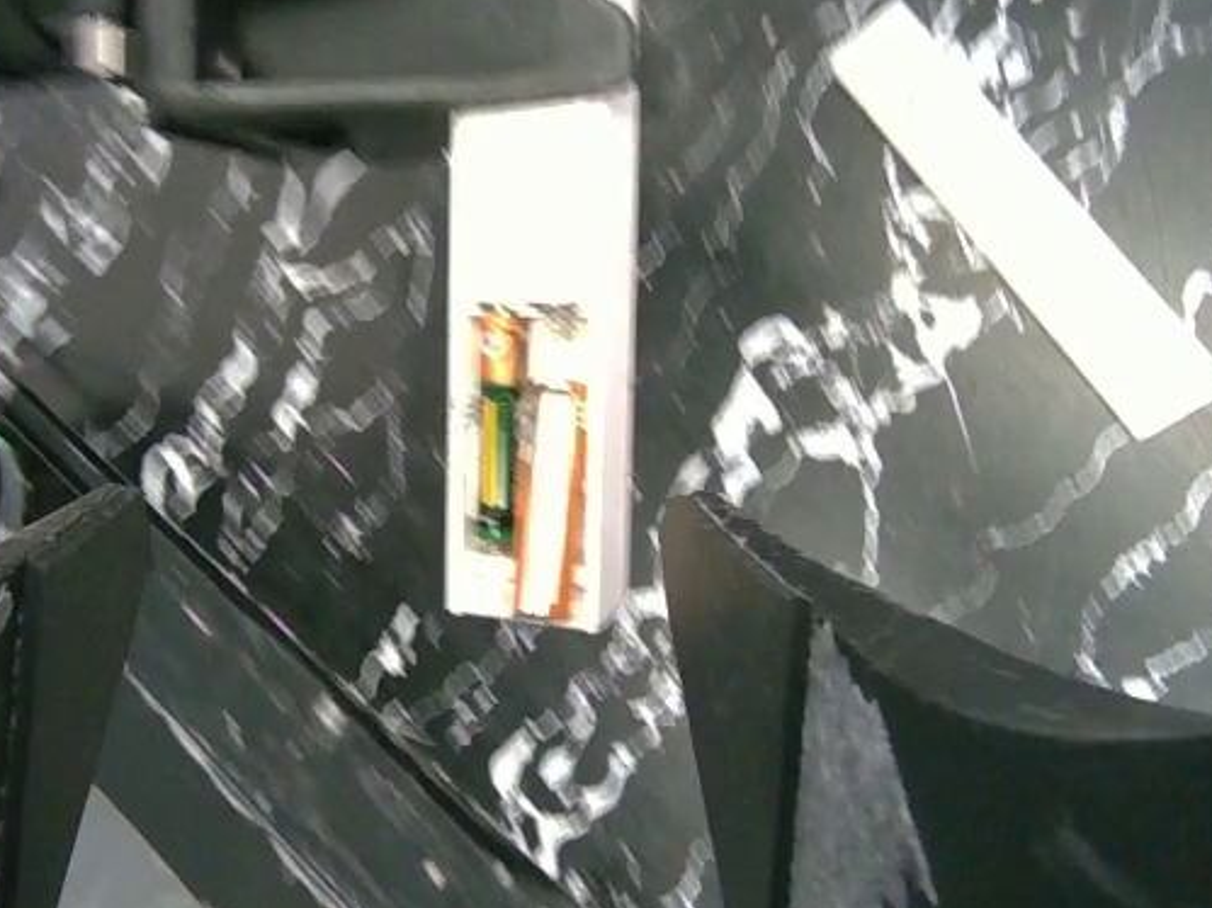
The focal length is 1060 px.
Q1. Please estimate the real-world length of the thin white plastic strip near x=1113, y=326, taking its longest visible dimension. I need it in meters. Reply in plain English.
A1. The true length of the thin white plastic strip near x=1113, y=326, not its pixel size, is 0.156 m.

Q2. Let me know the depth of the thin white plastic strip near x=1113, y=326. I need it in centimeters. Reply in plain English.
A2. The thin white plastic strip near x=1113, y=326 appears at a camera distance of 31.4 cm.

